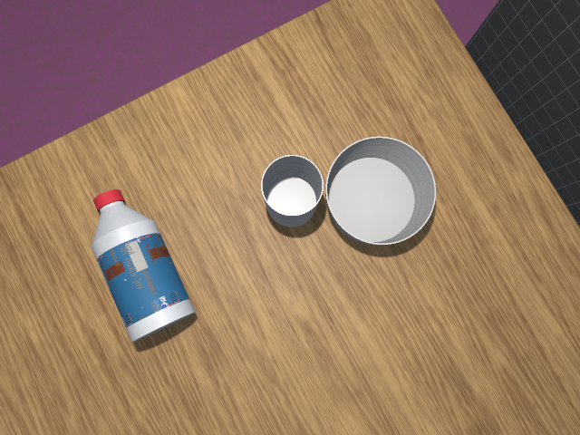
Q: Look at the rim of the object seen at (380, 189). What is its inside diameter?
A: Approximately 11 centimetres.
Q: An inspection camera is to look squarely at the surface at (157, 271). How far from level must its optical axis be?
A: Approximately 49 deg.
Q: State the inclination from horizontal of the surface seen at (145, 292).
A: Approximately 9 deg.
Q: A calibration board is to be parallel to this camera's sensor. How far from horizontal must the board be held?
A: Approximately 8 deg.
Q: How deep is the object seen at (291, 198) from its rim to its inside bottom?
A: Approximately 9 centimetres.
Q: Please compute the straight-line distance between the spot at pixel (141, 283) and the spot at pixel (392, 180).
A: Approximately 30 centimetres.
